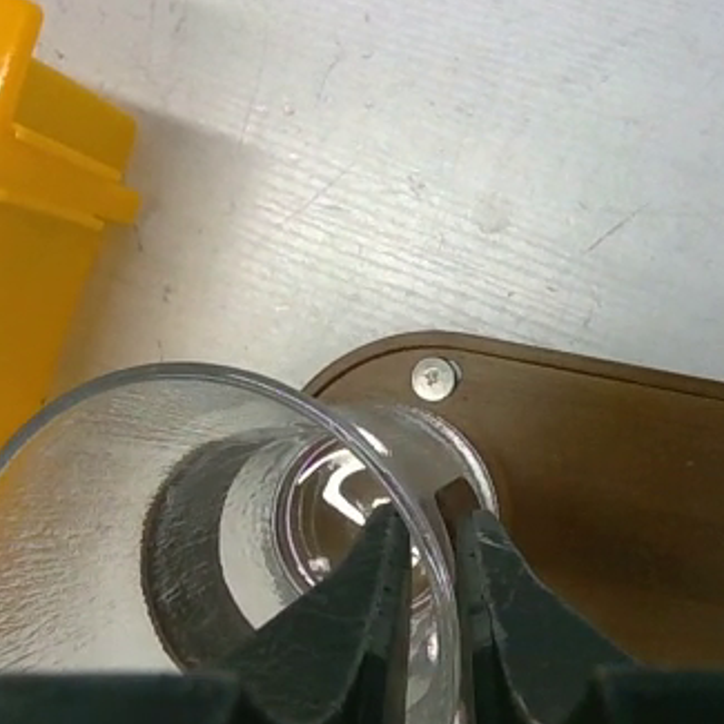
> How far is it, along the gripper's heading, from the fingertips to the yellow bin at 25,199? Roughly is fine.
approximately 4 in
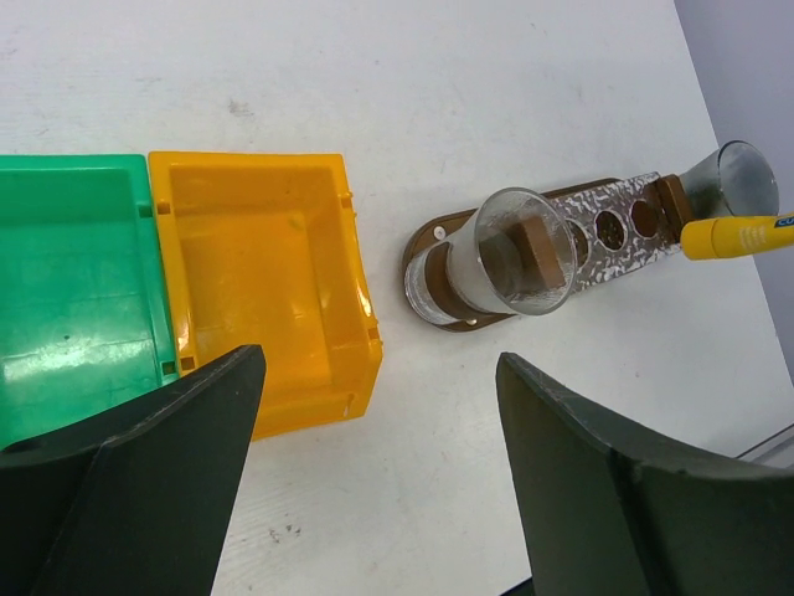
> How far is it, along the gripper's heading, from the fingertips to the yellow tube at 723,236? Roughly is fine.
approximately 6 in
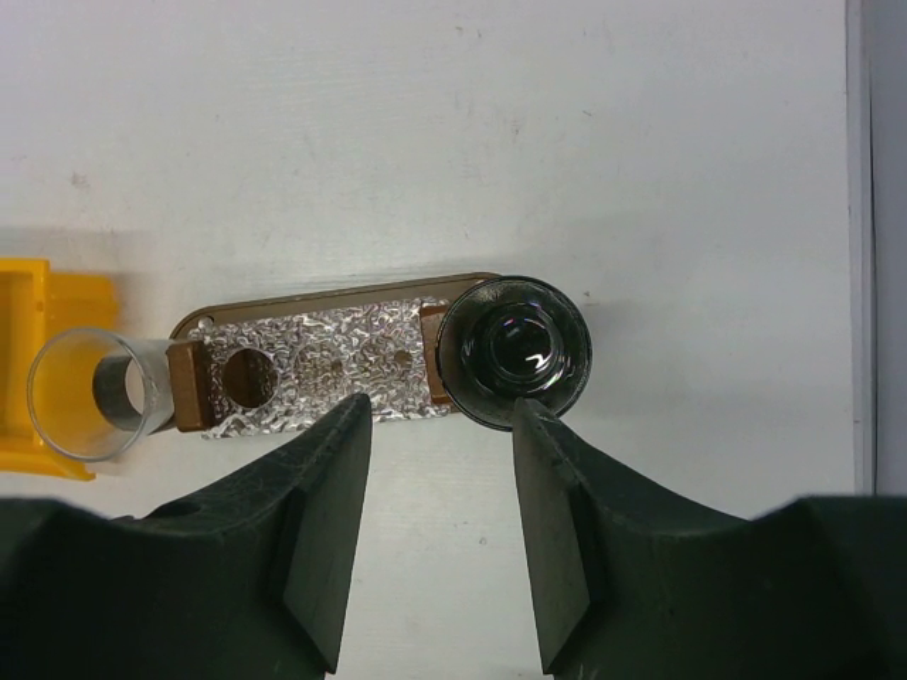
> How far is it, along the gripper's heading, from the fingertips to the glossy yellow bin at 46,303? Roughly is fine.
approximately 8 in
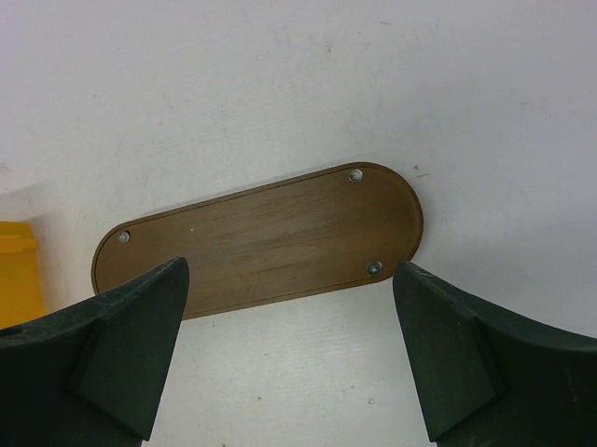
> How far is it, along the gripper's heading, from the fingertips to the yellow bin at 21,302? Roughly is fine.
approximately 4 in
